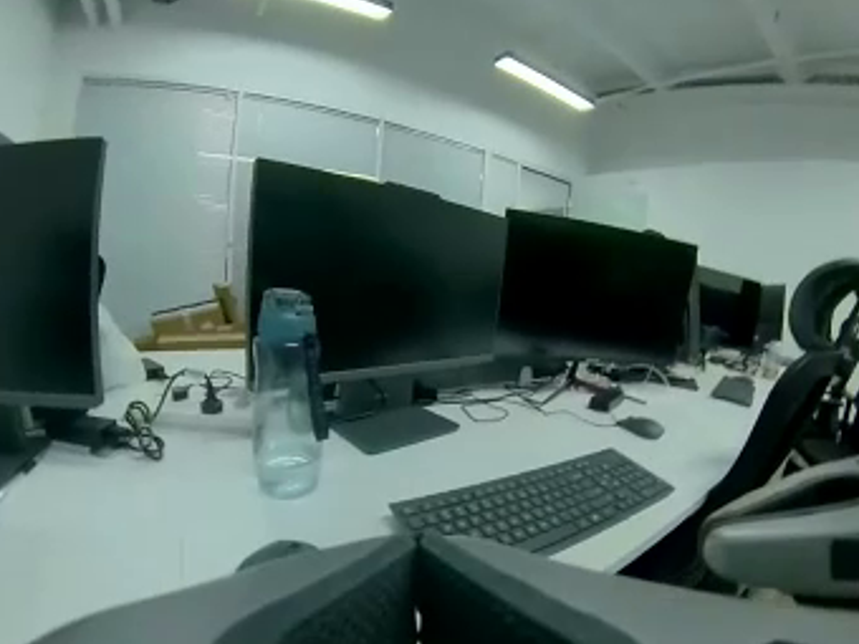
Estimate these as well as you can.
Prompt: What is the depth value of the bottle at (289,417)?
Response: approximately 43.8 cm

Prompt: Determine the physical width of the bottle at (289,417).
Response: approximately 8.0 cm

